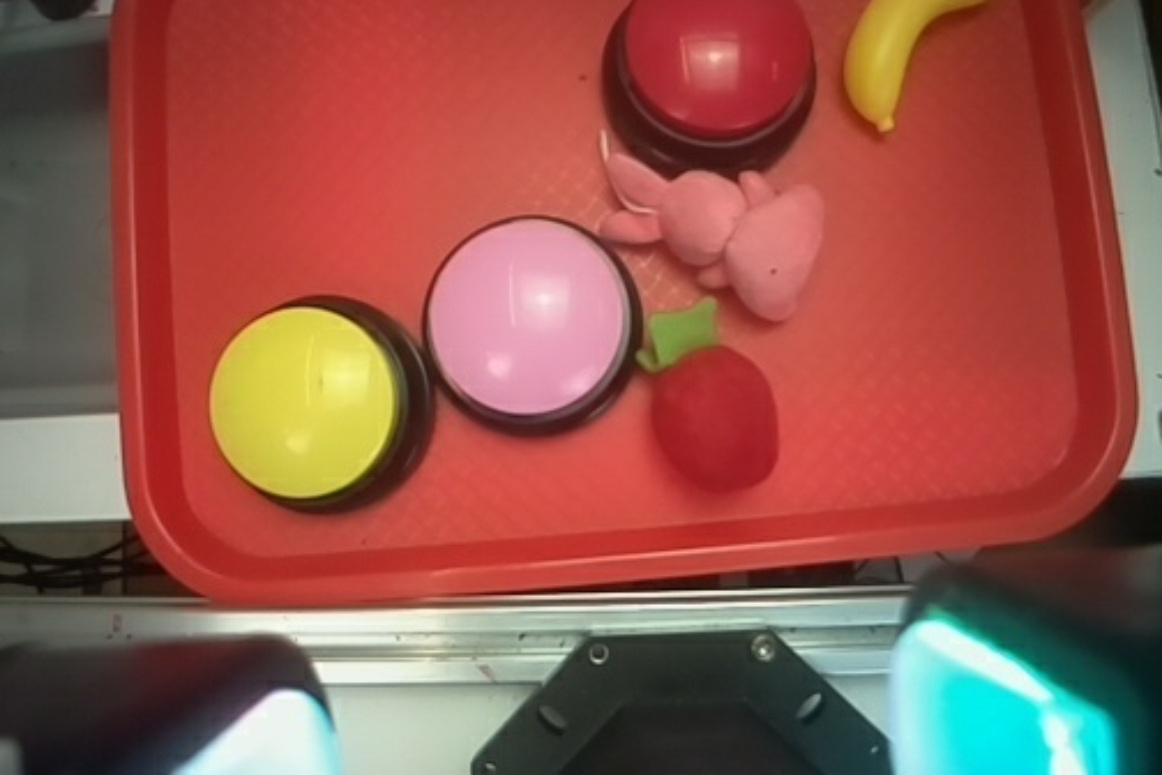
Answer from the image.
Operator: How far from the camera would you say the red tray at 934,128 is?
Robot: approximately 32.0 cm
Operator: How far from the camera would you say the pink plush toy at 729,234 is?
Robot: approximately 28.5 cm
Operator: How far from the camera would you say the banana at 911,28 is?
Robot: approximately 30.3 cm
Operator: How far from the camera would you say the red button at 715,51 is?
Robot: approximately 28.4 cm
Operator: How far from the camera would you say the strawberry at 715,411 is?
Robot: approximately 27.8 cm
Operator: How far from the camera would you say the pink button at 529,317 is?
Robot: approximately 27.9 cm
